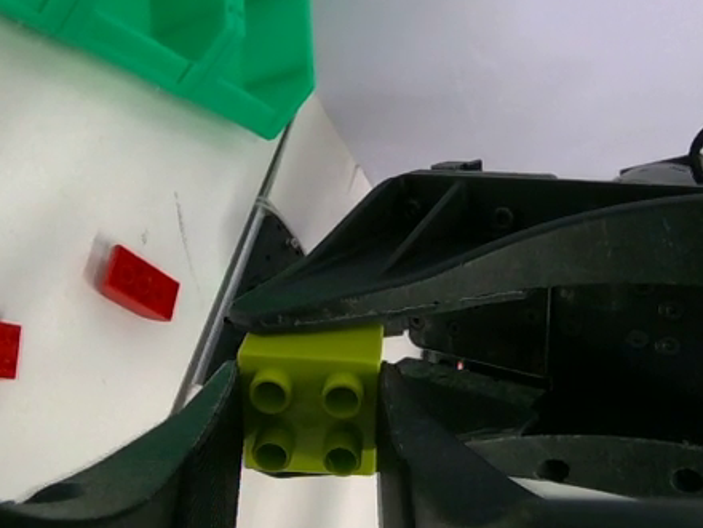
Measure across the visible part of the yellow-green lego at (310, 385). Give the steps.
Actual size ≈ 3.3 cm
Edges: (310, 333), (310, 474)
Apparent size = 474 - 333 = 141 px
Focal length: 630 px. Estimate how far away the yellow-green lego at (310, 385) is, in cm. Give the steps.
Distance = focal length · actual size / apparent size = 630 · 3.3 / 141 = 14.7 cm
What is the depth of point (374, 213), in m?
0.185
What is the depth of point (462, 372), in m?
0.186
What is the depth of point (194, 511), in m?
0.094
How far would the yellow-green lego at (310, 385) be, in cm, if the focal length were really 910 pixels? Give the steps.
Distance = focal length · actual size / apparent size = 910 · 3.3 / 141 = 21.3 cm
